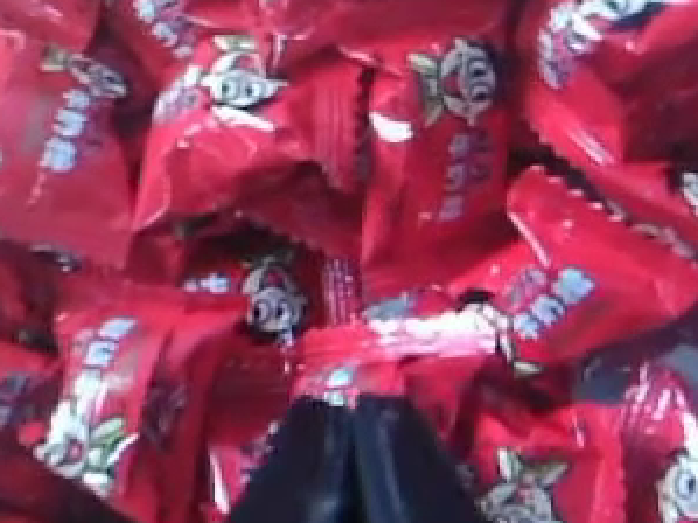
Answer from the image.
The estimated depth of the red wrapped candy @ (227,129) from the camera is 16 centimetres.
